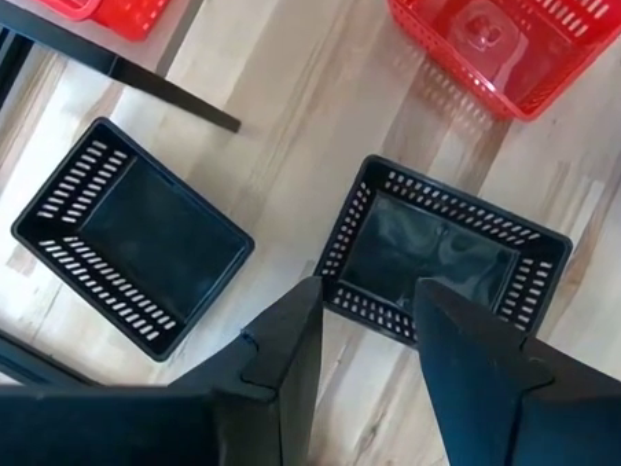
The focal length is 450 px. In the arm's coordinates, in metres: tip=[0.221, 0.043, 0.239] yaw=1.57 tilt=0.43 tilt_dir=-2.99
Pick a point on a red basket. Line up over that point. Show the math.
Red basket: pixel (514, 28)
Where the gripper would land: (371, 270)
Offset right in the image: about 0.122 m
Offset up in the image: about 0.202 m
Image right, in the arm's axes = (cos(yaw), sin(yaw)) = (cos(1.57), sin(1.57)) = (0.001, 1.000)
Image up, in the arm's axes = (-sin(yaw), cos(yaw)) = (-1.000, 0.001)
Move = offset right * image right + offset up * image up = 0.122 * (0.001, 1.000) + 0.202 * (-1.000, 0.001) = (-0.202, 0.122) m
New position = tip + move = (0.221, 0.043) + (-0.202, 0.122) = (0.019, 0.165) m
Distance to move = sqrt((-0.202)^2 + 0.122^2) = 0.236 m
Lined up already (within 0.02 m)? 0.236 >= 0.02, so no
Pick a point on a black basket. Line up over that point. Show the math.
Black basket: pixel (138, 243)
Where the gripper would land: (371, 270)
Offset right in the image: about -0.199 m
Offset up in the image: about 0.023 m
Image right, in the arm's axes = (cos(yaw), sin(yaw)) = (cos(1.57), sin(1.57)) = (0.001, 1.000)
Image up, in the arm's axes = (-sin(yaw), cos(yaw)) = (-1.000, 0.001)
Move = offset right * image right + offset up * image up = -0.199 * (0.001, 1.000) + 0.023 * (-1.000, 0.001) = (-0.023, -0.199) m
New position = tip + move = (0.221, 0.043) + (-0.023, -0.199) = (0.198, -0.156) m
Distance to move = sqrt((-0.023)^2 + (-0.199)^2) = 0.200 m
Lined up already (within 0.02 m)? 0.200 >= 0.02, so no
